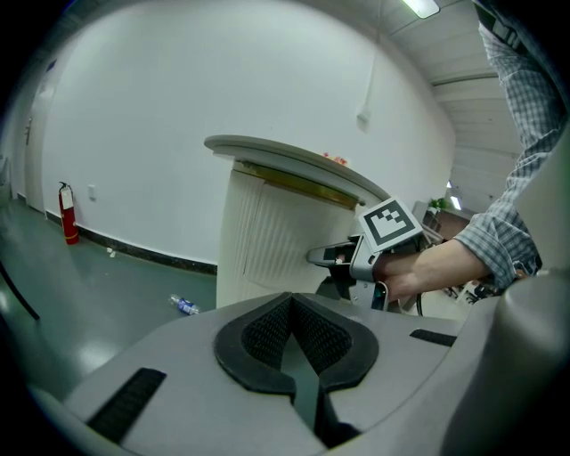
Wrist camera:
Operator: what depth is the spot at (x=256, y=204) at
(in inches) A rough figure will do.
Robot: 10
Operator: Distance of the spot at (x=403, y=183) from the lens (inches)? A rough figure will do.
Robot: 36
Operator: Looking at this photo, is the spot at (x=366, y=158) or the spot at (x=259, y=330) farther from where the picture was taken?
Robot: spot at (x=366, y=158)
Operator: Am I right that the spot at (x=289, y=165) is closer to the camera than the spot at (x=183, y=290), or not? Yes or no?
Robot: Yes
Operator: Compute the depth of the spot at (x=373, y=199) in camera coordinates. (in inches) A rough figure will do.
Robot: 8
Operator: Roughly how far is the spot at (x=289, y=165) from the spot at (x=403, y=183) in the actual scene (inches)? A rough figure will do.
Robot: 51
